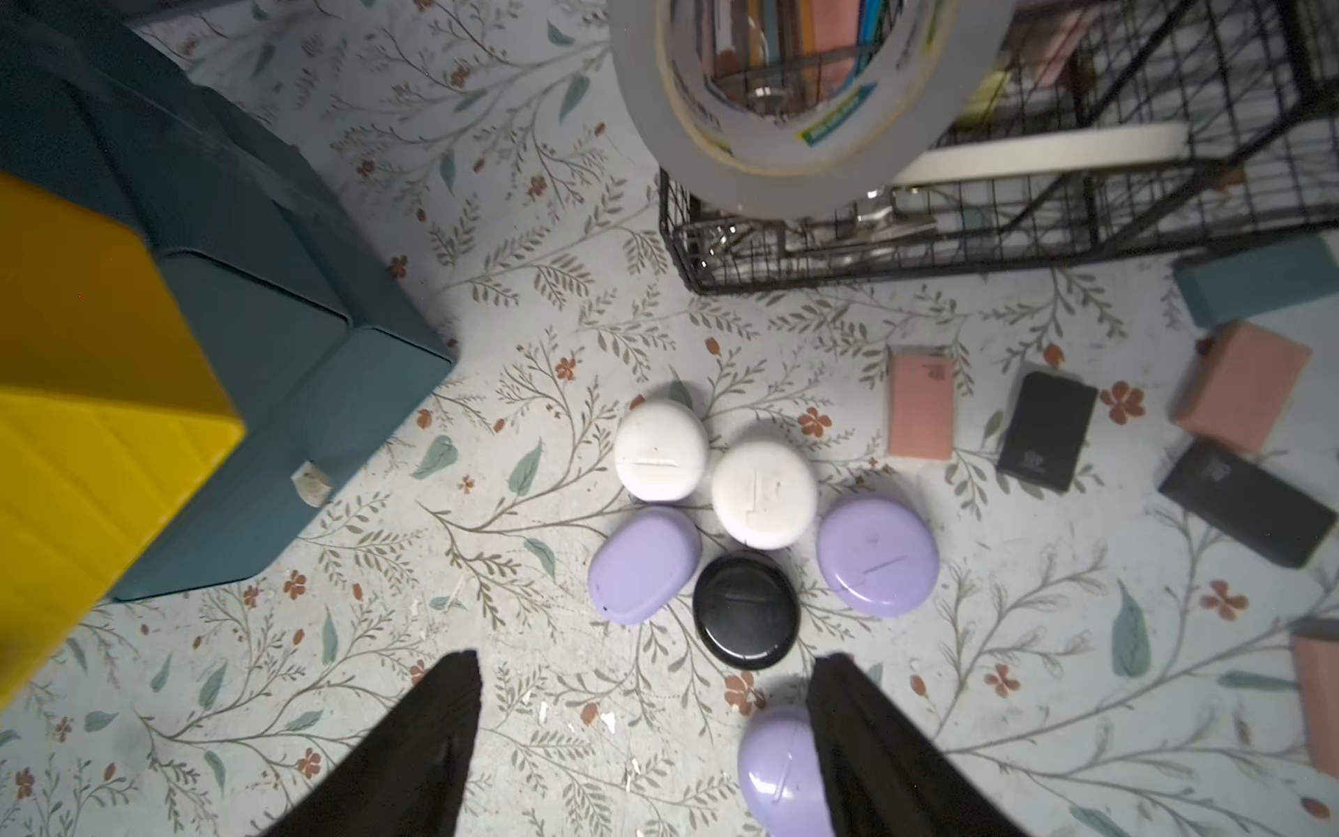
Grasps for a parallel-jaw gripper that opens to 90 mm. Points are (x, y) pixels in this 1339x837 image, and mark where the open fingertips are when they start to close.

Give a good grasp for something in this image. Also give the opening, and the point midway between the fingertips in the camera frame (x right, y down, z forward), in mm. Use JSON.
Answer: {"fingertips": [[845, 409], [995, 395]], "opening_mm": 65, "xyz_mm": [127, -4, 222]}

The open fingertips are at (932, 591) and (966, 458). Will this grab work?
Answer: No

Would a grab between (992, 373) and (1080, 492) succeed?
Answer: No

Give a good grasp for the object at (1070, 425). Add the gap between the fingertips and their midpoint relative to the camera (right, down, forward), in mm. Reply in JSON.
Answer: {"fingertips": [[982, 414], [1103, 452]], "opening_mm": 47, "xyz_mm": [174, 9, 208]}

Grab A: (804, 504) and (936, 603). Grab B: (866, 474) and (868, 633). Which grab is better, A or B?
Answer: B

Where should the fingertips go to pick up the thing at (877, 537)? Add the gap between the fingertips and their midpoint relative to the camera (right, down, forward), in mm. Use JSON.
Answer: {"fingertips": [[838, 625], [906, 478]], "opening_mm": 70, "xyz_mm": [102, 61, 215]}

